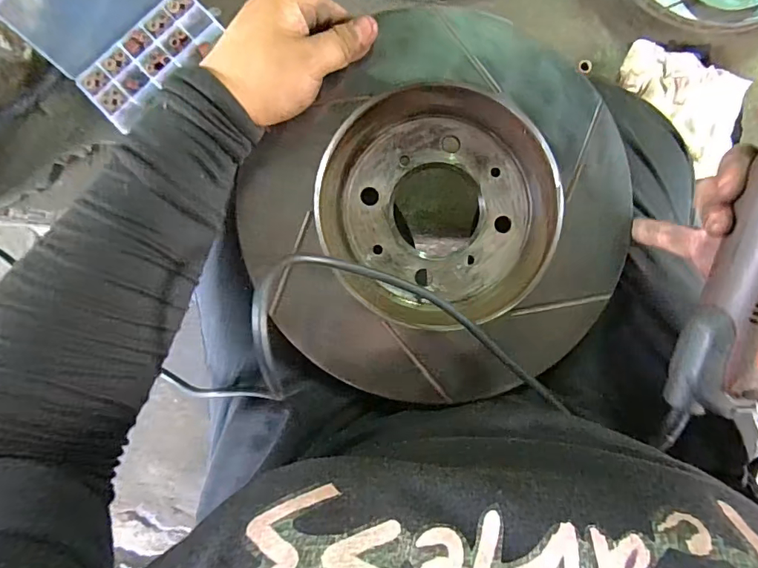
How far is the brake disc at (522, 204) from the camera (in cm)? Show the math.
Endpoints: (235, 204), (633, 204)
Physical size ~ 27.1 cm
Apparent size = 633 - 235 = 398 px
Focal length ~ 470 px
Distance from the camera = focal length * physical size / apparent size = 470 * 27.1 / 398 = 32.0 cm
